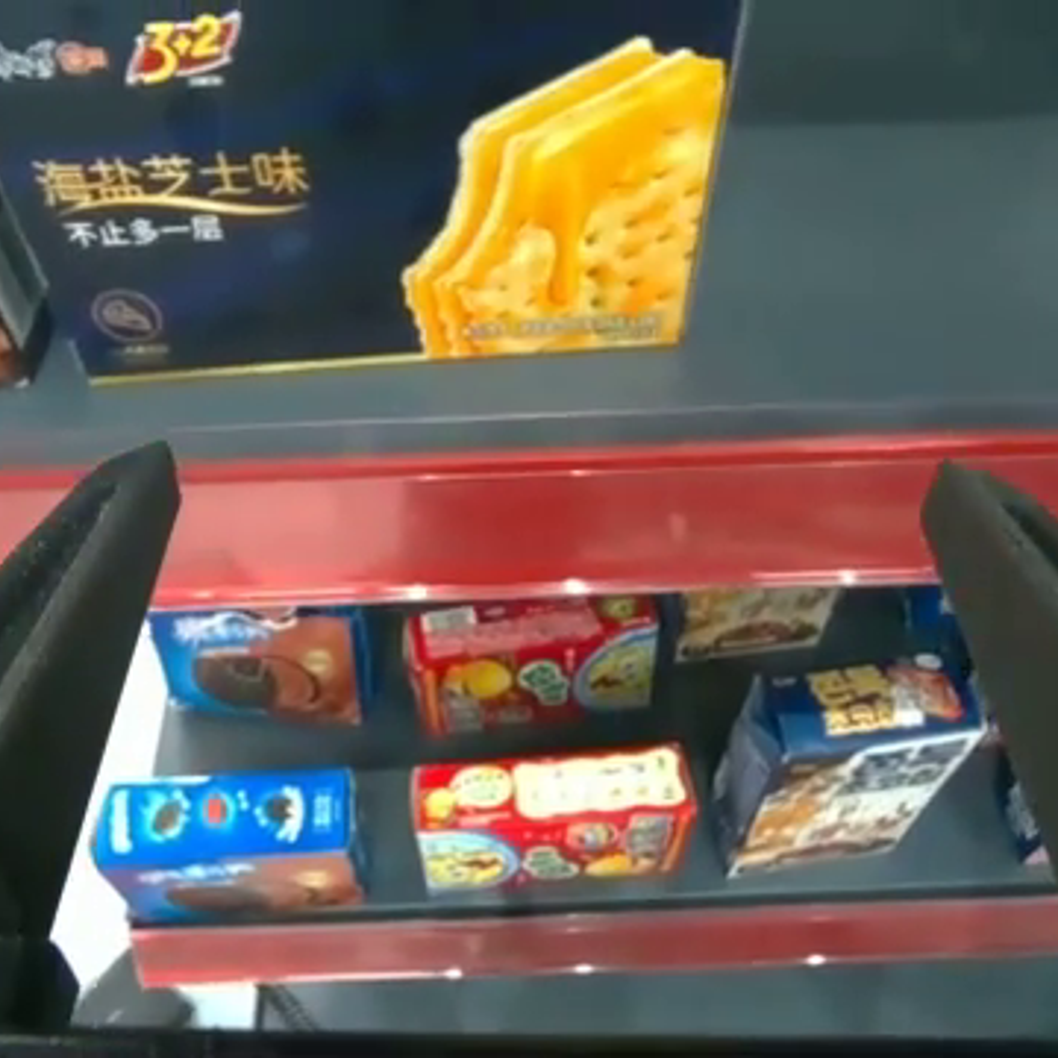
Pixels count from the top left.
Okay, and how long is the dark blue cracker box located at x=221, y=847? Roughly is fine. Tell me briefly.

Maybe 13 centimetres.

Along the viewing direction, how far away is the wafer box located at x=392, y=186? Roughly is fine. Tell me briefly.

About 19 centimetres.

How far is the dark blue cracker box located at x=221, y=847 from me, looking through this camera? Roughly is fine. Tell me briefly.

Maybe 48 centimetres.

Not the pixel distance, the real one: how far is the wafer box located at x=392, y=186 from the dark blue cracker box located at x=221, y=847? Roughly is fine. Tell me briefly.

Somewhere around 38 centimetres.

